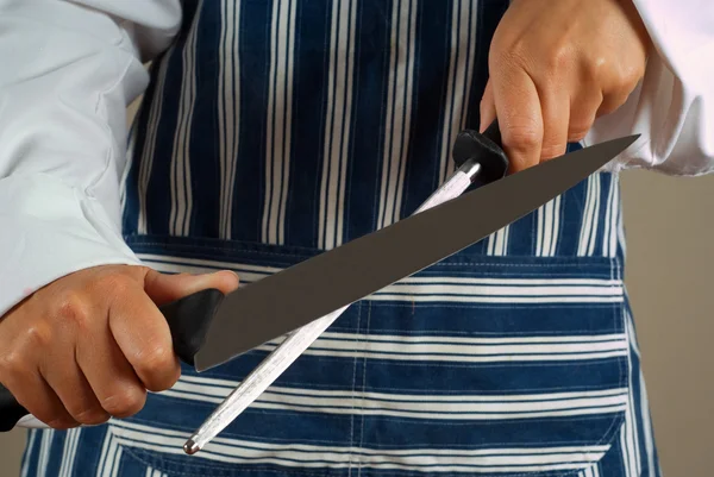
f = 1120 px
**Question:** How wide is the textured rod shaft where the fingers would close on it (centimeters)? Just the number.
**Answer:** 1.1

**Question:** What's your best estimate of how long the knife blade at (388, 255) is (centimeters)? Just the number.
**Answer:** 26.4

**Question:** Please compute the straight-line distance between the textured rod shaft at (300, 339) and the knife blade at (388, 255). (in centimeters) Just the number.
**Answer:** 6.6

